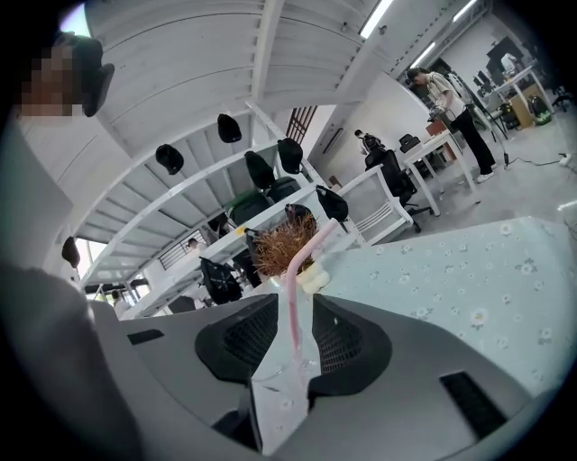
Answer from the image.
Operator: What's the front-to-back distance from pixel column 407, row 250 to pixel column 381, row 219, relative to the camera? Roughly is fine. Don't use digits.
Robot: Seventy centimetres
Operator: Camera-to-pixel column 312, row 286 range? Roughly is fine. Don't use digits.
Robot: Thirty-nine centimetres
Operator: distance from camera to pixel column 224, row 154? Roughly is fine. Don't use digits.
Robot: One hundred eighteen centimetres
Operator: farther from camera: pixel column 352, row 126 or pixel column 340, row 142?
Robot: Pixel column 340, row 142
